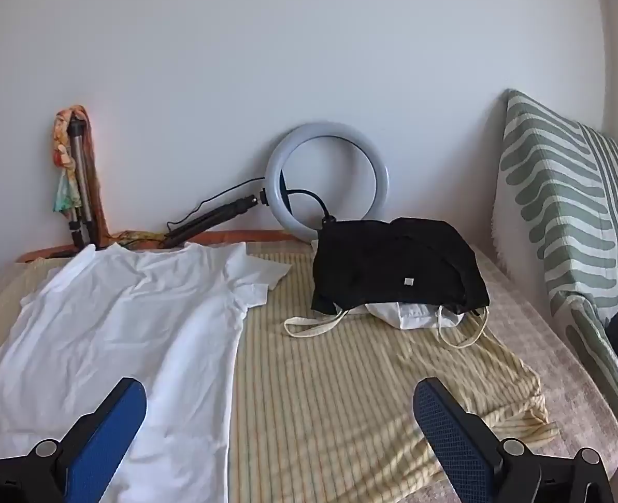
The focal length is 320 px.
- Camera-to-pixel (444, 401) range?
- 8.3 centimeters, roughly.
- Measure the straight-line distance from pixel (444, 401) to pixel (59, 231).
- approx 82.3 centimeters
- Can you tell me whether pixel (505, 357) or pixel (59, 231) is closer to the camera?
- Pixel (505, 357), it seems.
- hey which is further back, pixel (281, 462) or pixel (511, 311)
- Pixel (511, 311), it's more distant.
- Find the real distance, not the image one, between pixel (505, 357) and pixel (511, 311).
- Estimated: 14.4 centimeters.
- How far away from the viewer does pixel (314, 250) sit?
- Approximately 56.2 centimeters.
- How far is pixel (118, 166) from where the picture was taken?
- That's 55.6 centimeters.
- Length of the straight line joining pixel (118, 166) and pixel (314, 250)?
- Roughly 44.2 centimeters in a straight line.
